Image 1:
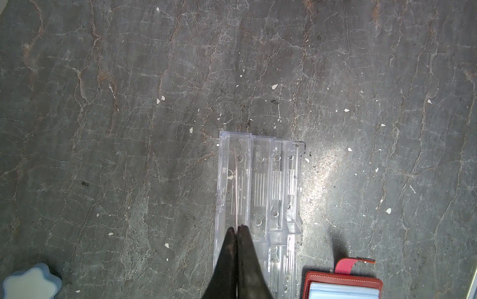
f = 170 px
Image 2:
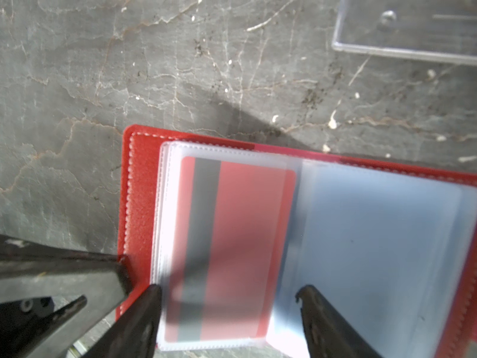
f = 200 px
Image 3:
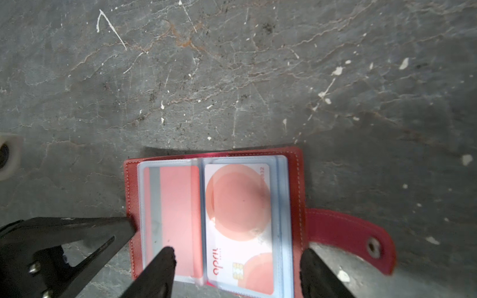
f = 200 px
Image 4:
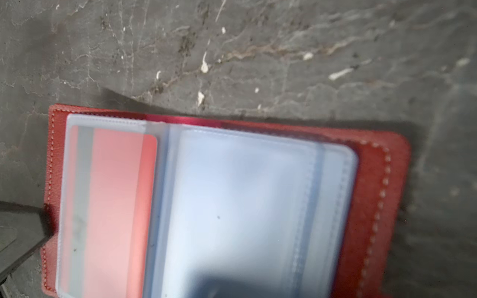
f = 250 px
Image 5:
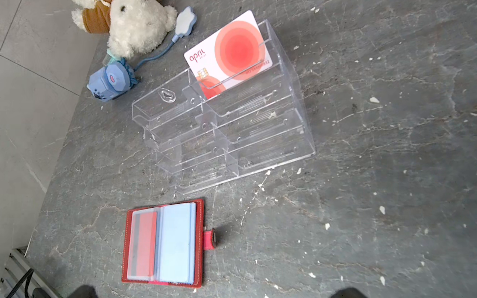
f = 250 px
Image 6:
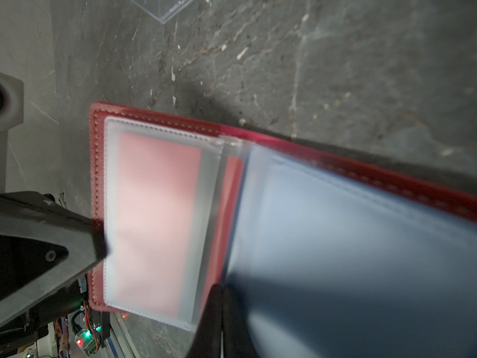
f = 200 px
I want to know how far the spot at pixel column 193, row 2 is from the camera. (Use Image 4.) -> approx. 5 inches
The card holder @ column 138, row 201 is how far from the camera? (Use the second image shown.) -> approx. 3 inches
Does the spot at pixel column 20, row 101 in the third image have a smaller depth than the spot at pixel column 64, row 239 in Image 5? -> yep
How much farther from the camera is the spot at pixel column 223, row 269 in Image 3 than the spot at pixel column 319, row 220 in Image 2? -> 2 inches
